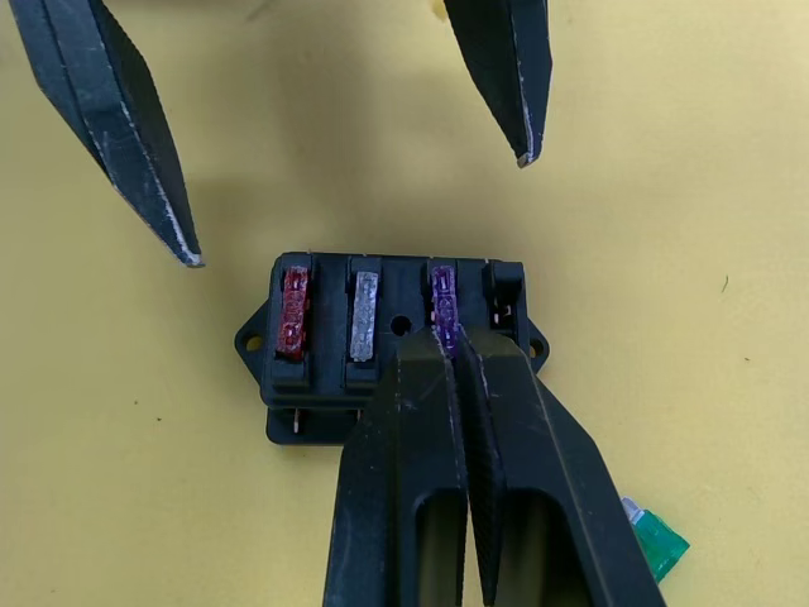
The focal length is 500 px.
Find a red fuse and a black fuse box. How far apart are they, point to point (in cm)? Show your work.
Red fuse: at (291, 342), depth ≈ 10.8 cm
Black fuse box: at (316, 388), depth ≈ 11.1 cm
Gap in the image plane ≈ 1.2 cm
Depth gap = 11.1 - 10.8 = 0.3 cm
Distance = √(gap in the image plane² + depth gap²) = √(1.2² + 0.3²) = 1.2 cm
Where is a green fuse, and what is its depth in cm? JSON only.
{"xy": [664, 546], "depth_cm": 11.7}
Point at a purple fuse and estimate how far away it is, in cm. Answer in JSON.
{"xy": [443, 277], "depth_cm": 11.7}
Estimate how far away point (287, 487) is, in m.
0.122
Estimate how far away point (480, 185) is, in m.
0.148
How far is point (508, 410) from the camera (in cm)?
6.8
